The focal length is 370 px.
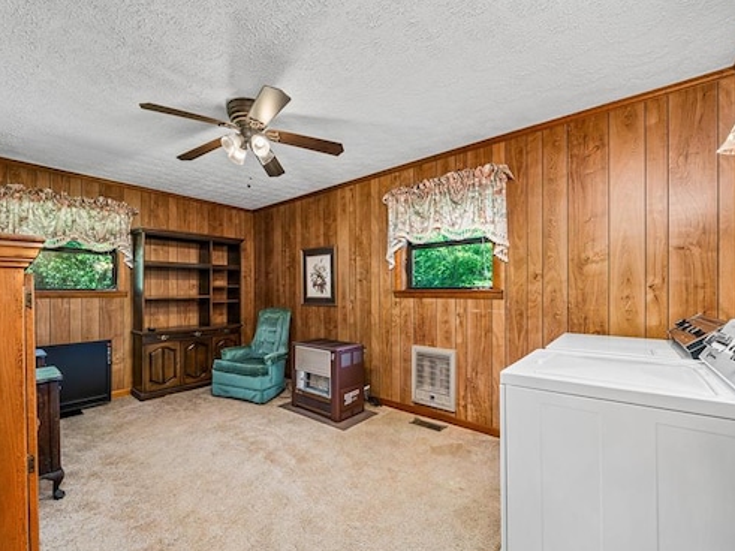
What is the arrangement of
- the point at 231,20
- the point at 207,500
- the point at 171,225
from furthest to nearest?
1. the point at 171,225
2. the point at 207,500
3. the point at 231,20

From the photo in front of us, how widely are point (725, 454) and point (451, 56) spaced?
2014 millimetres

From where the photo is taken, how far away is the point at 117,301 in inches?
164

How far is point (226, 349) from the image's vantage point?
4410 mm

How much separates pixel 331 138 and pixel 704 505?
9.77 ft

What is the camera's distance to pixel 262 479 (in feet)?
7.85

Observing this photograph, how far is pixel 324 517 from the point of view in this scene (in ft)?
6.66

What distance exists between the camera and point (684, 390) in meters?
1.14

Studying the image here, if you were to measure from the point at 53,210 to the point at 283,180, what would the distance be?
237 centimetres

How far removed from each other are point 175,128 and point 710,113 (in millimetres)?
3576

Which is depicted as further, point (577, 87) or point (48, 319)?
point (48, 319)

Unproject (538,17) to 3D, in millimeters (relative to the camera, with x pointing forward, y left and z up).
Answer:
(1821, -771, 1183)

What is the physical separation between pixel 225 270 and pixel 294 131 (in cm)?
283

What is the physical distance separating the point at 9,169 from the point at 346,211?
3367mm

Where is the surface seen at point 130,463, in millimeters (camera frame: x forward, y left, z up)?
(2552, 1722, -1360)

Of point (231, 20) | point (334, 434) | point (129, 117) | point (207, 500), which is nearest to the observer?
point (231, 20)

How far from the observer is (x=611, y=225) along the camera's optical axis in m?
2.75

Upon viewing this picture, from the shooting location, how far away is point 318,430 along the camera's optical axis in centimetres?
325

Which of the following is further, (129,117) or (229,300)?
(229,300)

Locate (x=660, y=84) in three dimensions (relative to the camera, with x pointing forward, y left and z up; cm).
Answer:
(250, -181, 118)

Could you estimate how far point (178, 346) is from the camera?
4.39m

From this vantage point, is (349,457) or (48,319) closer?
(349,457)

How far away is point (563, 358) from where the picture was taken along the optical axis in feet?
5.36
